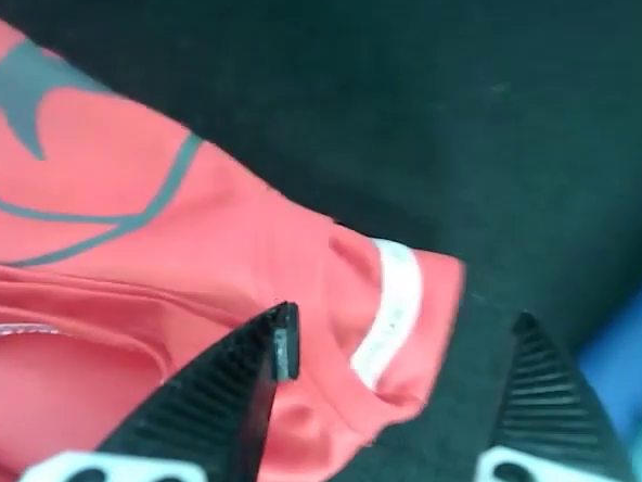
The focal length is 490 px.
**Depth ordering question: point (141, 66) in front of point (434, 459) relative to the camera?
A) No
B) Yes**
B) Yes

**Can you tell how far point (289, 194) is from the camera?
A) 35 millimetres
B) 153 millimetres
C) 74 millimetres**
B) 153 millimetres

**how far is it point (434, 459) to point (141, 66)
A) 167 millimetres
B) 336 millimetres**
A) 167 millimetres

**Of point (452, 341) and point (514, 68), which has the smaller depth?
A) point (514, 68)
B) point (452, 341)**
A) point (514, 68)

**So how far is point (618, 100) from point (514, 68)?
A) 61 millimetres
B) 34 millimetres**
B) 34 millimetres

